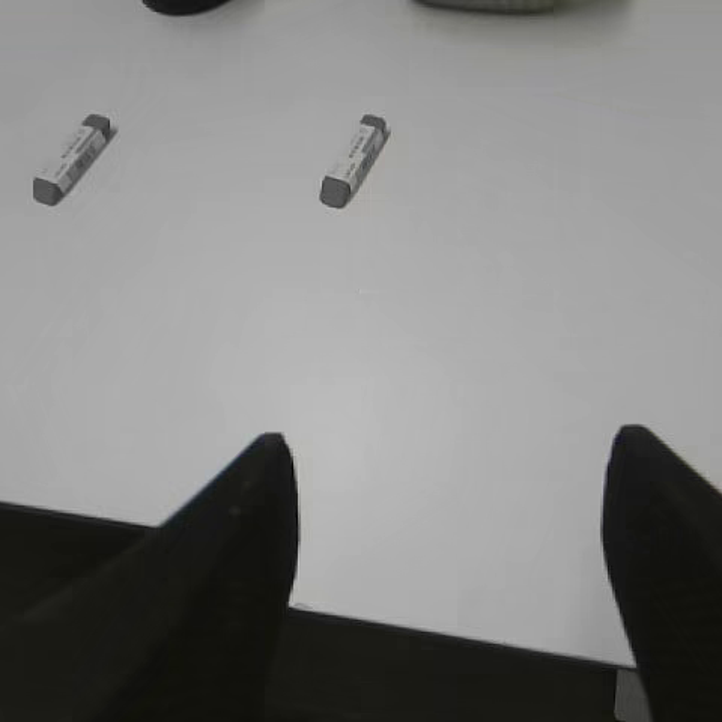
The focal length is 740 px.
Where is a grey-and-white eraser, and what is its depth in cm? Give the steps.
Position in the image: (54, 181)
Edge pixels: (37, 201), (106, 119)
Apparent size = sqrt((106 - 37)**2 + (201 - 119)**2) = 107 px
Real size ~ 6.4 cm
Distance = focal length * real size / apparent size = 740 * 6.4 / 107 = 44.3 cm
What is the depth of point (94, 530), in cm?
34.2
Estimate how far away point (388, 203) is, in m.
0.424
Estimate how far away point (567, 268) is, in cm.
39.6
